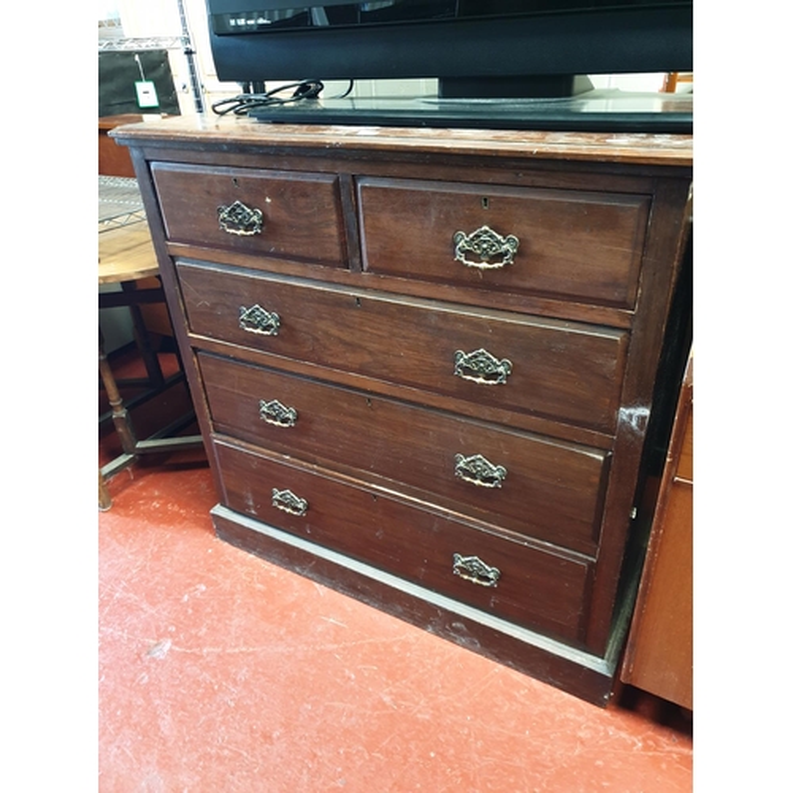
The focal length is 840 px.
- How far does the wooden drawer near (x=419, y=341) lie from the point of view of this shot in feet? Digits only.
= 5.3
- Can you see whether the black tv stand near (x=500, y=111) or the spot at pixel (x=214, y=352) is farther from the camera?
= spot at pixel (x=214, y=352)
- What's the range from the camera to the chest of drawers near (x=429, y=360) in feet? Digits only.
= 5.3
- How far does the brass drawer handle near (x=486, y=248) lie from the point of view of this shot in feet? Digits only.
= 4.7
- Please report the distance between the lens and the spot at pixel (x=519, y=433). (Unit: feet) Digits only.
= 5.2
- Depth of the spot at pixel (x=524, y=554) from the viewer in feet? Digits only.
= 5.6
